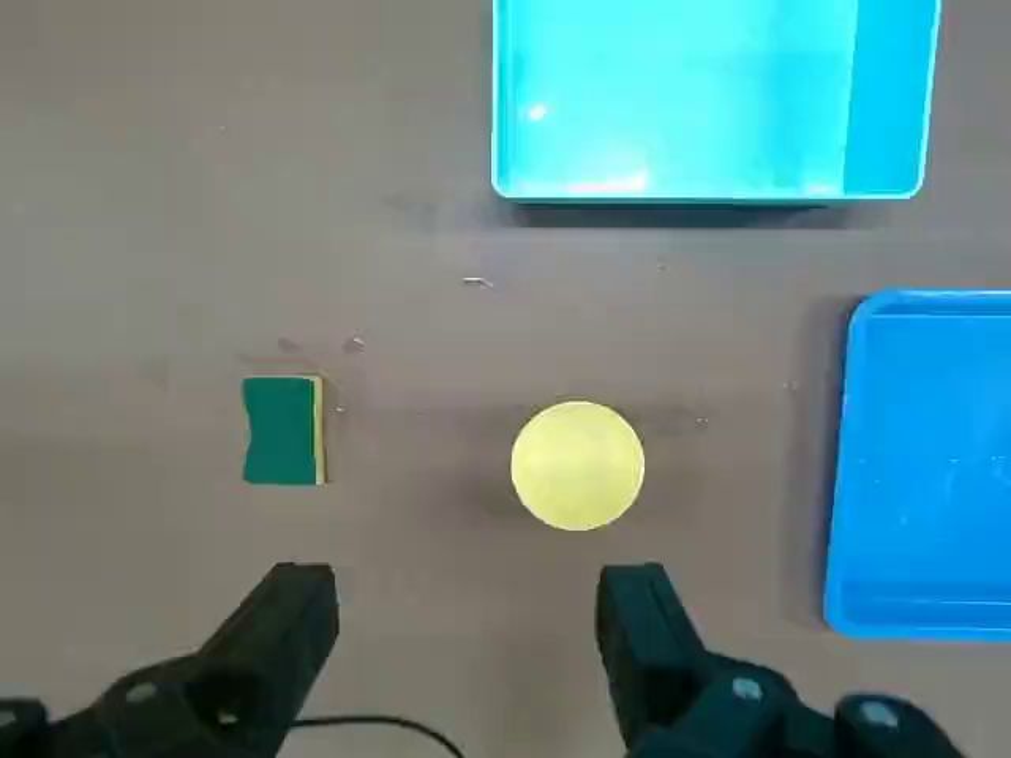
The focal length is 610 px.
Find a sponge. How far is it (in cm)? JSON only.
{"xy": [281, 403], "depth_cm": 58.7}
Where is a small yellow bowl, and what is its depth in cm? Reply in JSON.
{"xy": [577, 454], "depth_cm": 55.2}
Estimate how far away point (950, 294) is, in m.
0.534
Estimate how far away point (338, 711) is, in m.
0.638
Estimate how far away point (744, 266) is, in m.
0.555
